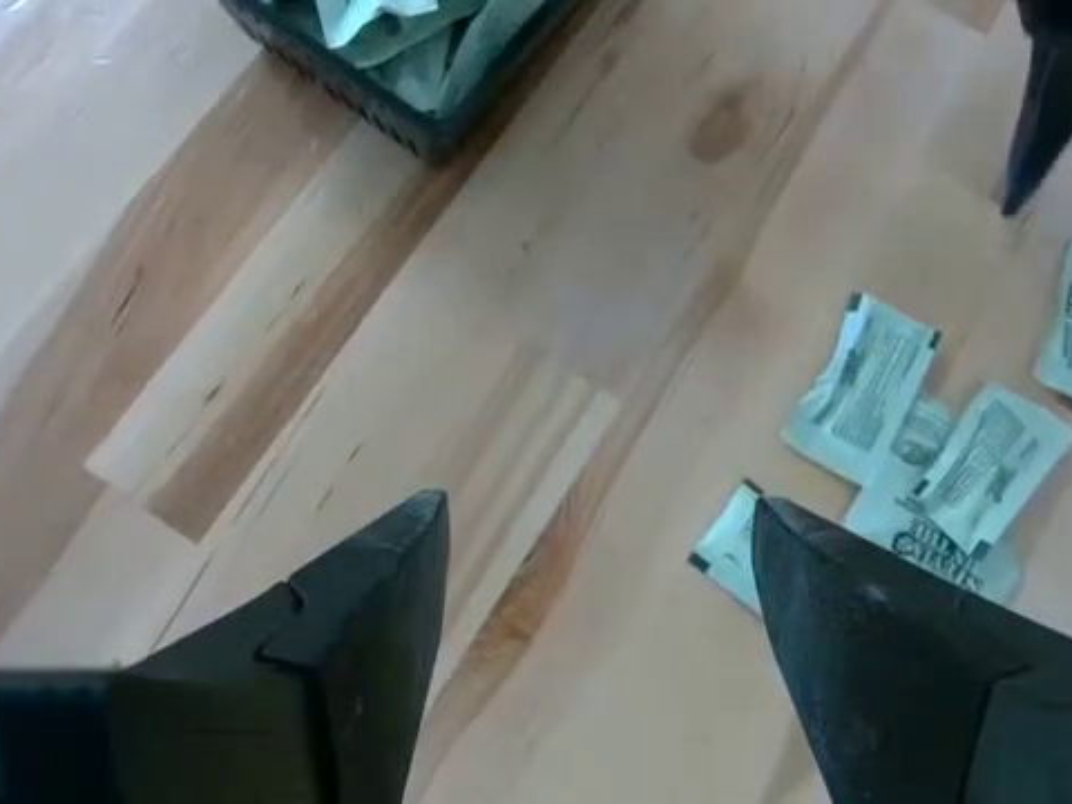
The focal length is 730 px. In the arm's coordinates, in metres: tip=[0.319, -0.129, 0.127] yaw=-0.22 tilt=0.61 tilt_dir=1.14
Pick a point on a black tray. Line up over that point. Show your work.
Black tray: at (434, 135)
Where the gripper would land: (523, 564)
Gap right in the image: about -0.032 m
Gap up in the image: about 0.121 m
Image right, in the arm's axes = (cos(yaw), sin(yaw)) = (cos(-0.22), sin(-0.22)) = (0.976, -0.218)
Image up, in the arm's axes = (-sin(yaw), cos(yaw)) = (0.218, 0.976)
Move = gap right * image right + gap up * image up = -0.032 * (0.976, -0.218) + 0.121 * (0.218, 0.976) = (-0.005, 0.125) m
Goal = tip + move = (0.319, -0.129) + (-0.005, 0.125) = (0.314, -0.004) m
Length of the move = sqrt((-0.005)^2 + 0.125^2) = 0.125 m
Lined up before the move (within 0.02 m)? 0.125 >= 0.02, so no
